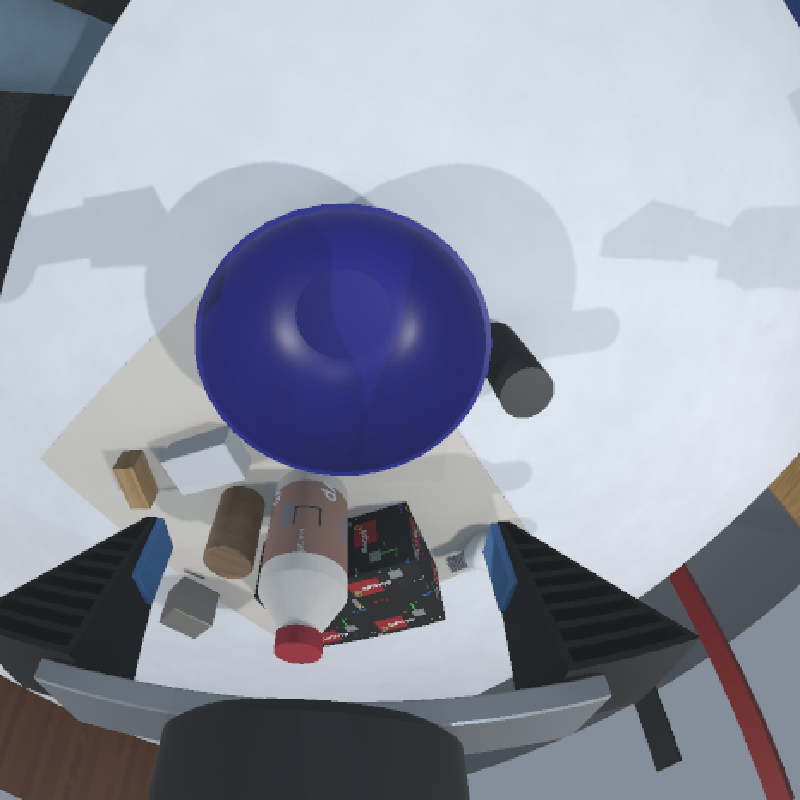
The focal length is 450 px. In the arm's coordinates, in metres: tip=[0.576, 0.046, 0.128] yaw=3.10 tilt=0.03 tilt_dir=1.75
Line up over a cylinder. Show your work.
Cylinder: pixel (517, 375)
Where the gripper would land: (338, 311)
Gap right in the image ≈ 0.100 m
Gap up in the image ≈ -0.011 m
Image right, in the arm's axes = (cos(yaw), sin(yaw)) = (cos(3.10), sin(3.10)) = (-0.999, 0.042)
Image up, in the arm's axes = (-sin(yaw), cos(yaw)) = (-0.042, -0.999)
Move = gap right · image right + gap up · image up = 0.100 · (-0.999, 0.042) + (-0.011) · (-0.042, -0.999) = (-0.099, 0.015) m
Goal = tip + move = (0.576, 0.046) + (-0.099, 0.015) = (0.477, 0.061) m
Length of the move = √((-0.099)² + 0.015²) = 0.100 m
Lined up before moving (within 0.02 m)? 0.100 ≥ 0.02, so no
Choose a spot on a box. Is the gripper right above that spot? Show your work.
Box: pixel (385, 579)
Where the gripper would land: (338, 311)
Gap right in the image ≈ 0.036 m
Gap up in the image ≈ -0.190 m
Image right, in the arm's axes = (cos(yaw), sin(yaw)) = (cos(3.10), sin(3.10)) = (-0.999, 0.042)
Image up, in the arm's axes = (-sin(yaw), cos(yaw)) = (-0.042, -0.999)
Move = gap right · image right + gap up · image up = 0.036 · (-0.999, 0.042) + (-0.190) · (-0.042, -0.999) = (-0.028, 0.191) m
Goal = tip + move = (0.576, 0.046) + (-0.028, 0.191) = (0.548, 0.237) m
Length of the move = √((-0.028)² + 0.191²) = 0.193 m
Lined up (within 0.02 m)? 0.193 ≥ 0.02, so no
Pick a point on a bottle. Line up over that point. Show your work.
Bottle: pixel (304, 562)
Where the gripper would land: (338, 311)
Gap right in the image ≈ -0.021 m
Gap up in the image ≈ -0.131 m
Image right, in the arm's axes = (cos(yaw), sin(yaw)) = (cos(3.10), sin(3.10)) = (-0.999, 0.042)
Image up, in the arm's axes = (-sin(yaw), cos(yaw)) = (-0.042, -0.999)
Move = gap right · image right + gap up · image up = -0.021 · (-0.999, 0.042) + (-0.131) · (-0.042, -0.999) = (0.026, 0.130) m
Goal = tip + move = (0.576, 0.046) + (0.026, 0.130) = (0.602, 0.176) m
Length of the move = √(0.026² + 0.130²) = 0.133 m
Lined up before moving (within 0.02 m)? 0.133 ≥ 0.02, so no
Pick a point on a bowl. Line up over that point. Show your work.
Bowl: pixel (342, 339)
Where the gripper would land: (338, 311)
Gap right in the image ≈ 0.003 m
Gap up in the image ≈ -0.019 m
Image right, in the arm's axes = (cos(yaw), sin(yaw)) = (cos(3.10), sin(3.10)) = (-0.999, 0.042)
Image up, in the arm's axes = (-sin(yaw), cos(yaw)) = (-0.042, -0.999)
Move = gap right · image right + gap up · image up = 0.003 · (-0.999, 0.042) + (-0.019) · (-0.042, -0.999) = (-0.002, 0.019) m
Goal = tip + move = (0.576, 0.046) + (-0.002, 0.019) = (0.574, 0.065) m
Length of the move = √((-0.002)² + 0.019²) = 0.019 m
Lined up before moving (within 0.02 m)? 0.019 < 0.02, so yes
